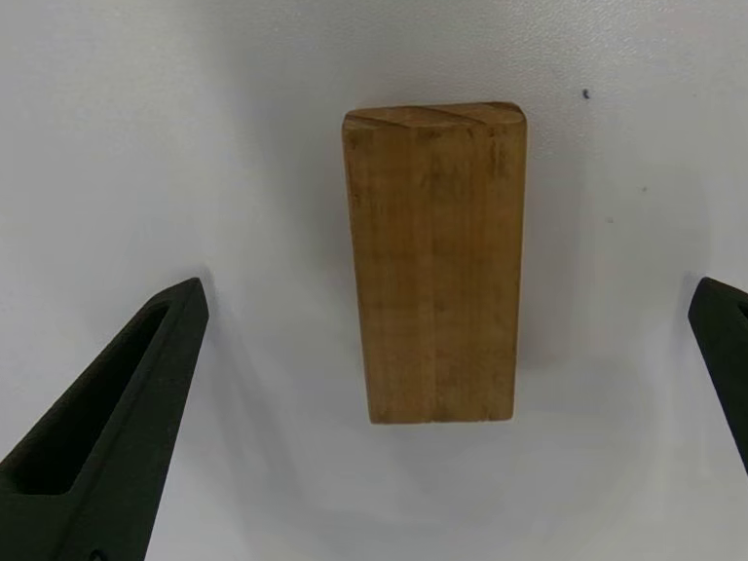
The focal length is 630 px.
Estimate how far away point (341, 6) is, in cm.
14.9
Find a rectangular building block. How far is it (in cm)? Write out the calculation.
Location: (433, 262)
Edge pixels: (355, 267), (521, 260)
Apparent size = √((521 - 355)² + (267 - 260)²) = 166 px
True size ≈ 3.9 cm
Depth = focal length × true size / apparent size = 630 × 3.9 / 166 = 14.8 cm
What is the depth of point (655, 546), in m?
0.238
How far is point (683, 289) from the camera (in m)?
0.185
